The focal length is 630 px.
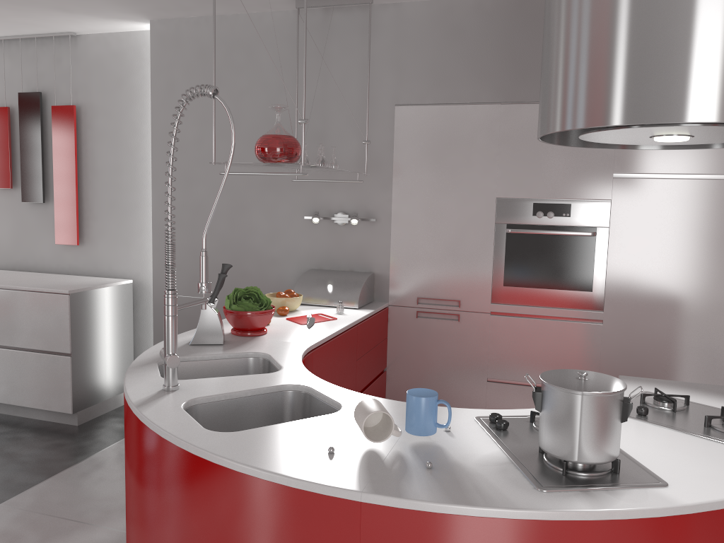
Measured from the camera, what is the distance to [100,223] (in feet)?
15.0

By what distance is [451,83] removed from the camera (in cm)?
351

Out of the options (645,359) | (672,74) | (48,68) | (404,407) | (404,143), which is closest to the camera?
(672,74)

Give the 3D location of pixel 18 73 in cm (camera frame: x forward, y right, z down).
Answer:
(465, -255, -147)

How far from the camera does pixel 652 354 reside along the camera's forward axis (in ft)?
10.9

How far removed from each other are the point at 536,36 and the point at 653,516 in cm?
274

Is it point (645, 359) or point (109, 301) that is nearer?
point (645, 359)

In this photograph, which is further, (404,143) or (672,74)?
(404,143)

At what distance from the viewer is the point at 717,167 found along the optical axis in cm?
315

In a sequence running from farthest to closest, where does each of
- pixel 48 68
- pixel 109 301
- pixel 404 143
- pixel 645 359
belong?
pixel 48 68 > pixel 109 301 > pixel 404 143 > pixel 645 359

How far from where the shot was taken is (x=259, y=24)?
3816 mm

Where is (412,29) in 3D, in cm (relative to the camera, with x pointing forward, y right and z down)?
(354, 29, -137)

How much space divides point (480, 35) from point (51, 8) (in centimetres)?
262

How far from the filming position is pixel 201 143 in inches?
158

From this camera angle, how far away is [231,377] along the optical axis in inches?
82.2

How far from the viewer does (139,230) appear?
176 inches

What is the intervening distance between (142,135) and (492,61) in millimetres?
2451

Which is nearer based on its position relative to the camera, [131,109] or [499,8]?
[499,8]

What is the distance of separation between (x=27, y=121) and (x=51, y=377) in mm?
1939

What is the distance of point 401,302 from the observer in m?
3.72

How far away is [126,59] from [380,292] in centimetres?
244

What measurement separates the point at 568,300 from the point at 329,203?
149 cm

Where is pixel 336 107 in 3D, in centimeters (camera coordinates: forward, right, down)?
(372, -15, -98)
